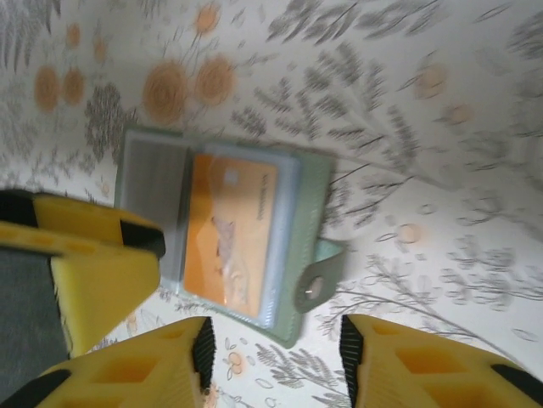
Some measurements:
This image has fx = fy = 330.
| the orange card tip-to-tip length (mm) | 87 |
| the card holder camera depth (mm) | 204 |
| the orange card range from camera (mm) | 189 |
